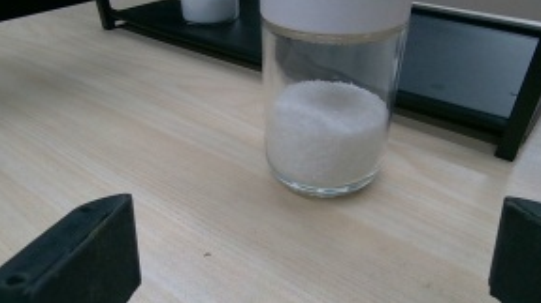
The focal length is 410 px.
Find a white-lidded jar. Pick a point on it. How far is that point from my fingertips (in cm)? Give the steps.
Where the fingertips would meet: at (307, 208), depth ≈ 11.2 cm
White-lidded jar: at (338, 0), depth ≈ 13.8 cm
Ahead = object depth - fingertip depth = 13.8 - 11.2 = 2.6 cm
Right of the fingertips ≈ 1.3 cm
Down from the fingertips ≈ -6.9 cm
Straight-line distance = √(ahead² + right² + down²) = √(2.6² + 1.3² + (-6.9)²) = 7.5 cm
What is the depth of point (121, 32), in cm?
41.0
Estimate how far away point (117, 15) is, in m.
0.404
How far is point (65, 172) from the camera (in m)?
0.220
